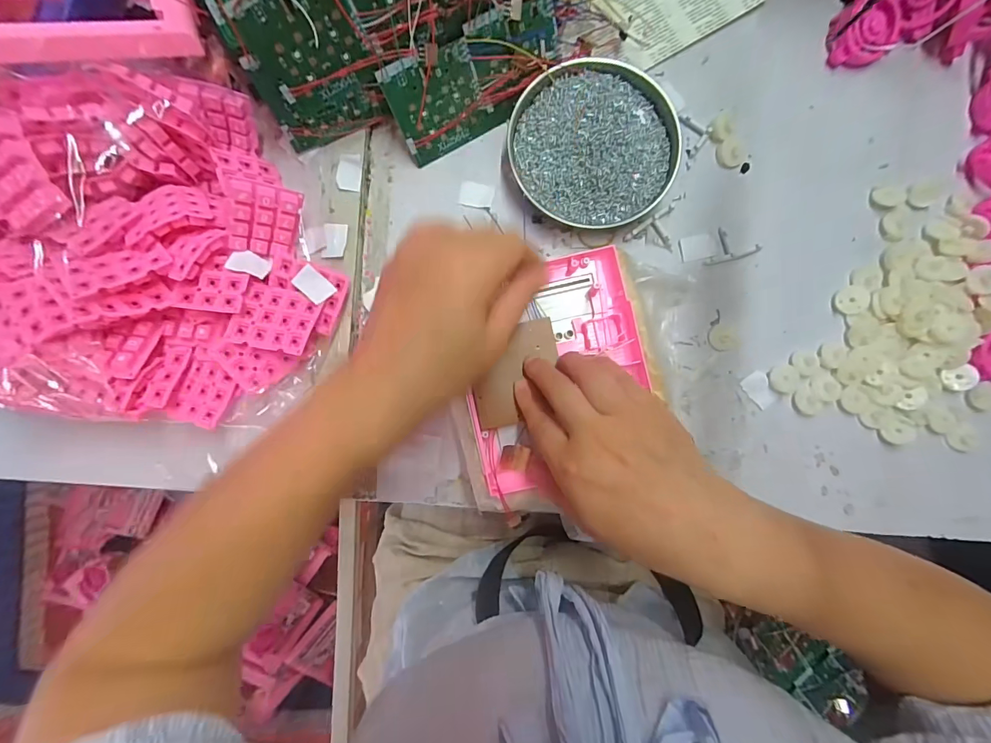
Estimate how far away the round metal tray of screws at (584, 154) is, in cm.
34.8
